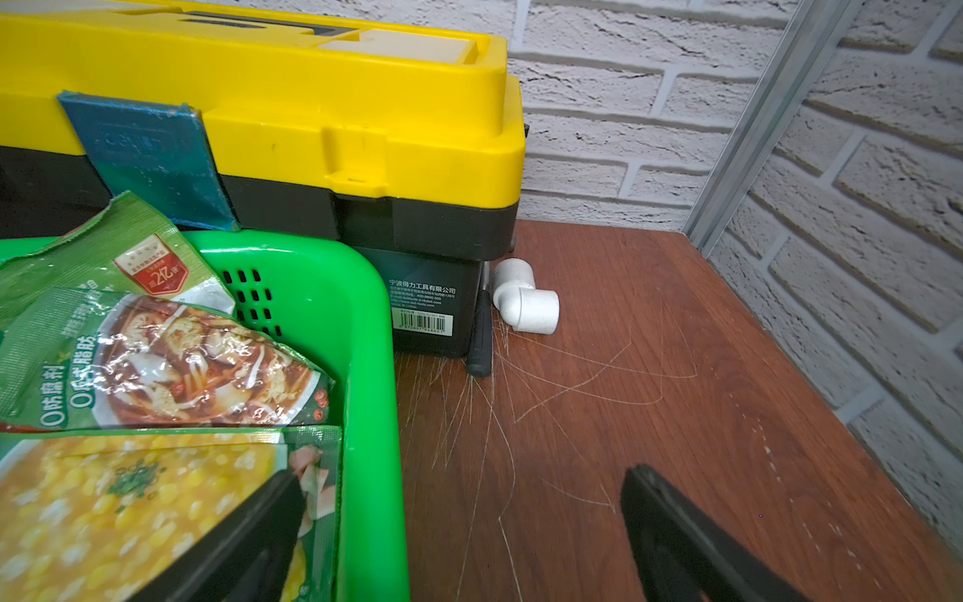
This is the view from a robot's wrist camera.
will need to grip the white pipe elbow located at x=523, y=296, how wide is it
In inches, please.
1.4 in.
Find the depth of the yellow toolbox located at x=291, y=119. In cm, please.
14.2 cm.
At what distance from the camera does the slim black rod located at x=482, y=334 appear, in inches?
10.5 in.
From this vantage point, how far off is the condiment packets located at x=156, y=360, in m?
0.160 m.
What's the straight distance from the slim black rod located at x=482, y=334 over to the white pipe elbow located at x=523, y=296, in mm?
45 mm.
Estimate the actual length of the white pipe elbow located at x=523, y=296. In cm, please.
8.0 cm.
